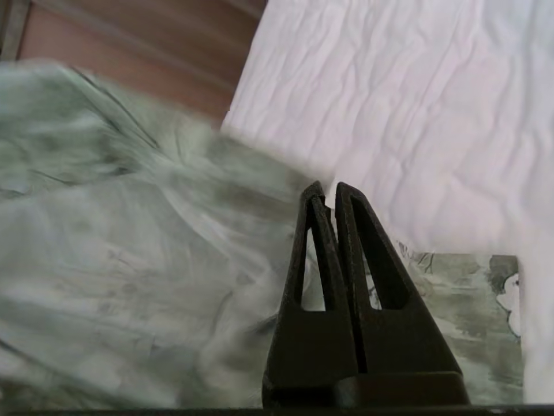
Next: the spot at x=409, y=249 or the spot at x=299, y=147, which is closer to the camera?
The spot at x=409, y=249

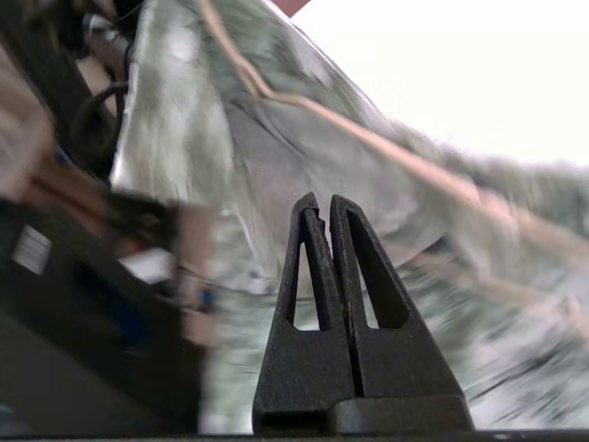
Next: the spot at x=71, y=308 or the spot at x=10, y=309, which is closer to the camera?
The spot at x=10, y=309

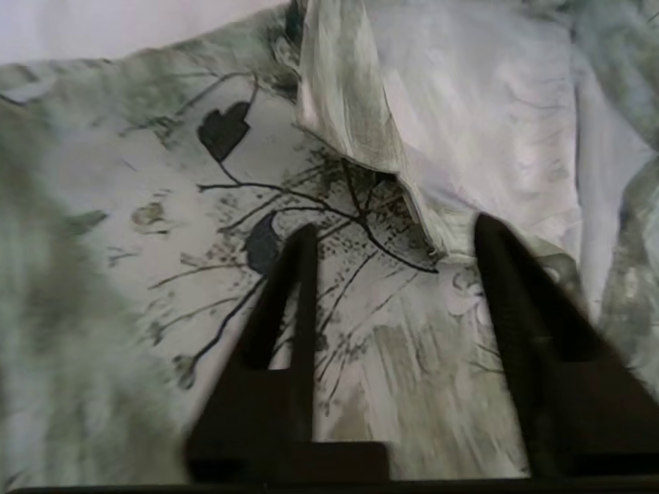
Next: the spot at x=199, y=199 or the spot at x=40, y=304, which is closer to the camera?
The spot at x=40, y=304

